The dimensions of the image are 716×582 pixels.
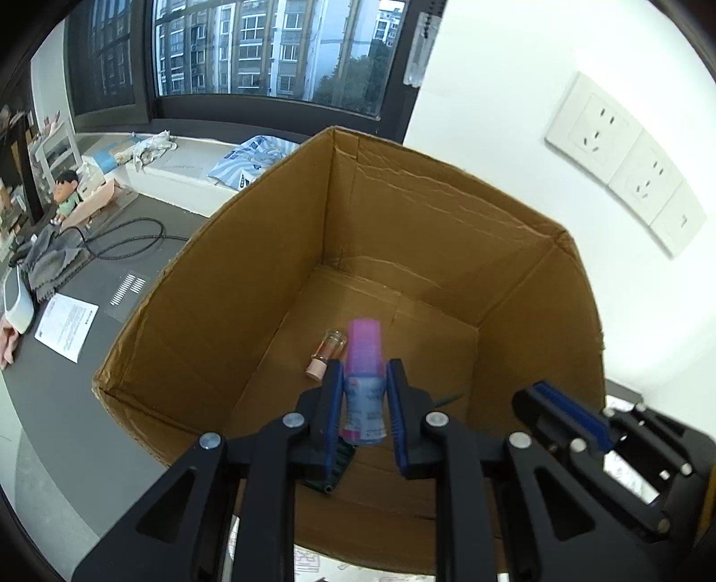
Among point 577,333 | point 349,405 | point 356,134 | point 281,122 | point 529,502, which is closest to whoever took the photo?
point 529,502

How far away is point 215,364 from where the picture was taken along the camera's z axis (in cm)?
19.9

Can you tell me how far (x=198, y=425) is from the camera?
0.190 m

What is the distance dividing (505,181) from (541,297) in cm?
12.7

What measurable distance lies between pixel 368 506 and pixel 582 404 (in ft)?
0.805

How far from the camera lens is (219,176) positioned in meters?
0.349

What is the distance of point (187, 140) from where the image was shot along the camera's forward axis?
1.456 feet

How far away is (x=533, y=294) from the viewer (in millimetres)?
268

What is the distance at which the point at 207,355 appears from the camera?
7.21 inches

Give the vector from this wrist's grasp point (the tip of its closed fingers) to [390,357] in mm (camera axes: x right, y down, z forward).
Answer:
(33, 43, 211)

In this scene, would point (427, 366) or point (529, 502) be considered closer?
point (529, 502)

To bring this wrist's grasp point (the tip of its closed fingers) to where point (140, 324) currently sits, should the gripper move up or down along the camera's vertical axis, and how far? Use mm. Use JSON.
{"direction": "up", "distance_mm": 20}

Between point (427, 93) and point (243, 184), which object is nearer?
point (427, 93)

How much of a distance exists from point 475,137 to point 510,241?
120mm

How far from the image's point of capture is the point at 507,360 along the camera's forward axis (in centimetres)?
27.8

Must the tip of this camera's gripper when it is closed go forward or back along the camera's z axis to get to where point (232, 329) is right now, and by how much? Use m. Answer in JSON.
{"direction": "forward", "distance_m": 0.083}

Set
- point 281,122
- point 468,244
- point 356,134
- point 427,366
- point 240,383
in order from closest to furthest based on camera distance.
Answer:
1. point 356,134
2. point 240,383
3. point 468,244
4. point 427,366
5. point 281,122

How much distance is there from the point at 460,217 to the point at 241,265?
0.733 ft

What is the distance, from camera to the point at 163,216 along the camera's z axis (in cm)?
41.8

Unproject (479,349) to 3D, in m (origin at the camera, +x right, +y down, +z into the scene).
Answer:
(0.165, 0.078, 0.367)

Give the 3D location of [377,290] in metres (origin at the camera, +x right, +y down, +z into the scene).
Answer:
(0.019, -0.008, 0.394)

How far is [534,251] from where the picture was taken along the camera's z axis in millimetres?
264

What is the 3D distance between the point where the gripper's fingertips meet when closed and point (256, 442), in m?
0.071

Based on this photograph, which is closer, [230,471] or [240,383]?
[230,471]

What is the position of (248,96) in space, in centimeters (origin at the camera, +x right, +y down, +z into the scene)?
(-22.7, -39.1, 39.6)

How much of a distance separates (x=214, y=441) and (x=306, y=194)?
24.1 centimetres

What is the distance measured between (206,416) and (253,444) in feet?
0.592
